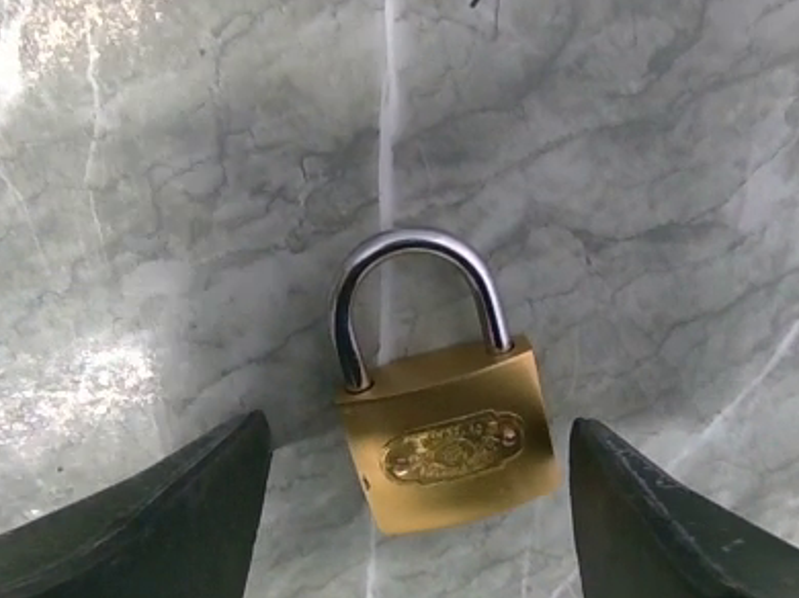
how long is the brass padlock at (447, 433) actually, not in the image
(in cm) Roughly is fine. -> 6 centimetres.
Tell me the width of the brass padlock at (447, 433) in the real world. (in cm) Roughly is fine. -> 4 centimetres.
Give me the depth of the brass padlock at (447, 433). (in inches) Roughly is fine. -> 6 inches.
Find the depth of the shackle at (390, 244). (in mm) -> 140 millimetres.
